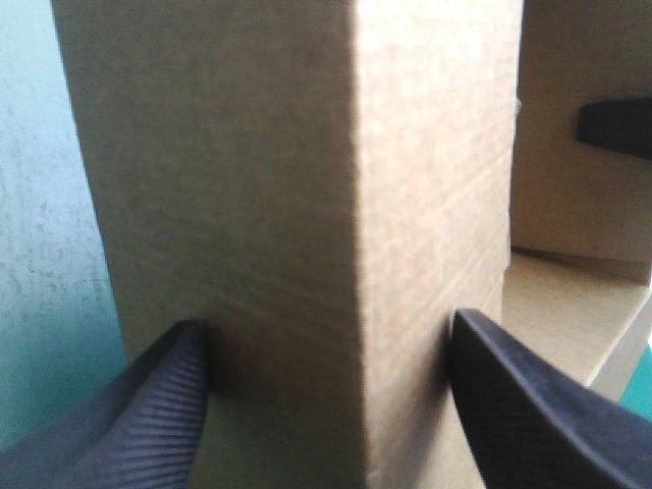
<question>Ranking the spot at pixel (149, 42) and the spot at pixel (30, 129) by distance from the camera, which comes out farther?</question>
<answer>The spot at pixel (30, 129)</answer>
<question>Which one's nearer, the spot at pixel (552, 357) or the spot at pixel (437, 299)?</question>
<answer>The spot at pixel (437, 299)</answer>
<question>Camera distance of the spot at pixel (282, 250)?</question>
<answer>0.090m</answer>
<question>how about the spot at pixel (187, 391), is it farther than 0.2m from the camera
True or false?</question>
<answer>False</answer>
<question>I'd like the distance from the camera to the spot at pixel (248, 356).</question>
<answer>0.109m</answer>
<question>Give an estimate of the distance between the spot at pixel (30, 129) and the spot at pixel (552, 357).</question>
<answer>0.345m</answer>
